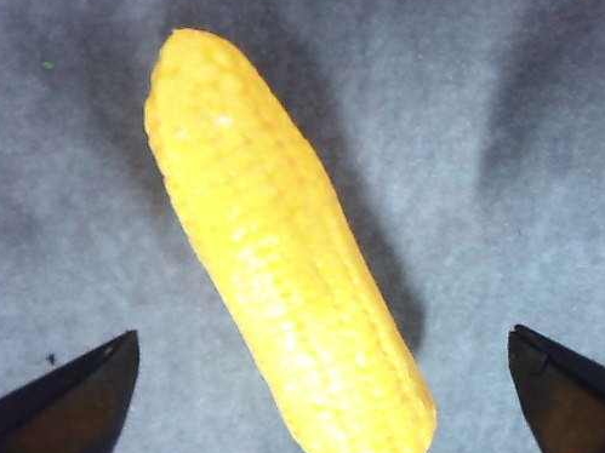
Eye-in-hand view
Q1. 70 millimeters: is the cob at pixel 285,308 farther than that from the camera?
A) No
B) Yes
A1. B

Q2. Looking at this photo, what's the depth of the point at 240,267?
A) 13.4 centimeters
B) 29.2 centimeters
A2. A

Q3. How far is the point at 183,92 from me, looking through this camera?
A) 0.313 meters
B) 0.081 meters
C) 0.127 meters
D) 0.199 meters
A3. C

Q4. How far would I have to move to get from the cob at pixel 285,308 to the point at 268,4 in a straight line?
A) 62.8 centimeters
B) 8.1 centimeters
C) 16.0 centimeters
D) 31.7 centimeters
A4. B

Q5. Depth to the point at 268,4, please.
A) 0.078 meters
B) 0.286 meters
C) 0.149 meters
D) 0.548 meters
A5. C

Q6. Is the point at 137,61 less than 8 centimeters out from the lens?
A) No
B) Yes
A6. A

